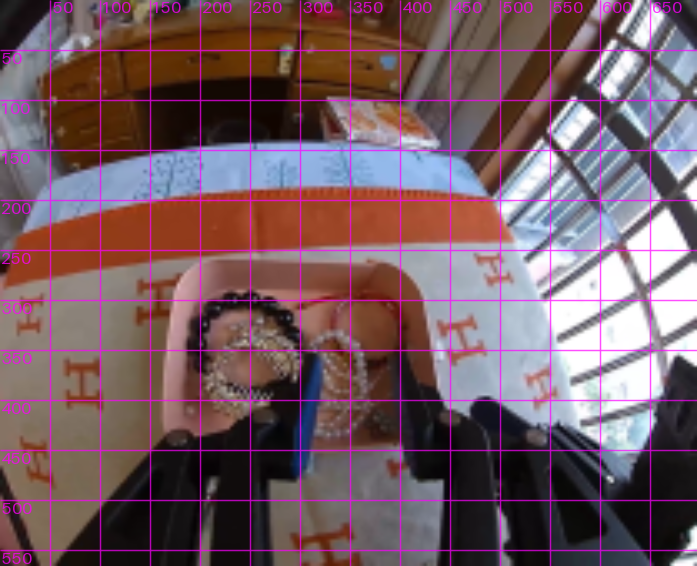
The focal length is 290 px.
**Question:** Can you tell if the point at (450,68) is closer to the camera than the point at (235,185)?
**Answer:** No

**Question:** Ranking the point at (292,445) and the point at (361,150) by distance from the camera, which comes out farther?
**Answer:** The point at (361,150)

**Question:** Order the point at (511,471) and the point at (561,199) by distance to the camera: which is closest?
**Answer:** The point at (511,471)

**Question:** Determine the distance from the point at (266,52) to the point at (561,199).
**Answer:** 1.369 m

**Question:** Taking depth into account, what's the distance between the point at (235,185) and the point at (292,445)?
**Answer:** 0.285 m

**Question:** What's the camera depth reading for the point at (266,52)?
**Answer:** 0.556 m

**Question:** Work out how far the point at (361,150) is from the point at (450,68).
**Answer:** 0.596 m

